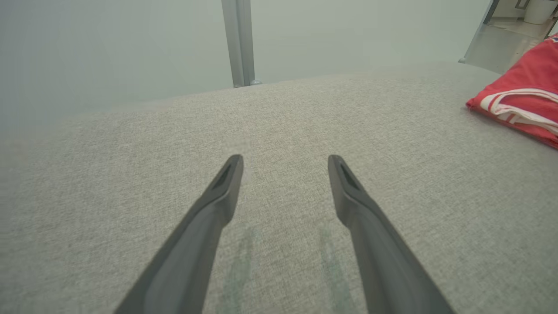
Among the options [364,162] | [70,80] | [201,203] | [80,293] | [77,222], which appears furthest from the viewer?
[70,80]

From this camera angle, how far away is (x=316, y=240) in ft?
0.435

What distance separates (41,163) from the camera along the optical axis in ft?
0.586

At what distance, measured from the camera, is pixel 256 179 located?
16.7 centimetres

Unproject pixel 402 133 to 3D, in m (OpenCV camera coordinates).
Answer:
(0.127, -0.018, 0.217)

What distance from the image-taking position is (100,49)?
1.382 feet

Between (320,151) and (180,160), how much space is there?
12.2 centimetres

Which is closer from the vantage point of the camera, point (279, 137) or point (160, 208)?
point (160, 208)

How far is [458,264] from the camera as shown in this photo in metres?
0.124

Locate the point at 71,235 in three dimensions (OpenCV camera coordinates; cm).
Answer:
(-13.2, 5.5, 13.0)

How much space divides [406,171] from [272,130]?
12.4cm

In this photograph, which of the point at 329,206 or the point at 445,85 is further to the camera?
the point at 445,85

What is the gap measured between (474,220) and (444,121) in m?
0.131

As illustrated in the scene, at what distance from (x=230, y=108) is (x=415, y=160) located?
0.196 meters

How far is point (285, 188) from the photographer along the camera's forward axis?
0.162 meters

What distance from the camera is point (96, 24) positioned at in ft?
1.287

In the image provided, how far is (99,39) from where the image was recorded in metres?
0.410
